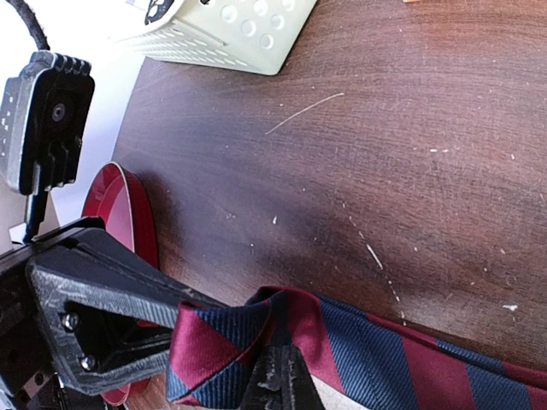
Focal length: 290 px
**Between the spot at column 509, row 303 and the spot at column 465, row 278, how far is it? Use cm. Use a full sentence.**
The vector from the spot at column 465, row 278 to the spot at column 509, row 303 has a length of 2.1cm.

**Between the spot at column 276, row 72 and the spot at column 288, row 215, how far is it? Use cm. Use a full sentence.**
The vector from the spot at column 288, row 215 to the spot at column 276, row 72 has a length of 9.2cm.

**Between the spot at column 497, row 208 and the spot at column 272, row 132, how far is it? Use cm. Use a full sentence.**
The vector from the spot at column 272, row 132 to the spot at column 497, row 208 has a length of 12.8cm.

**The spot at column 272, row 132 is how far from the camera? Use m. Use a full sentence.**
The depth of the spot at column 272, row 132 is 0.171m.

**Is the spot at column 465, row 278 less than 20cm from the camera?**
Yes.

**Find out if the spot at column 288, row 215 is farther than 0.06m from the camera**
Yes.

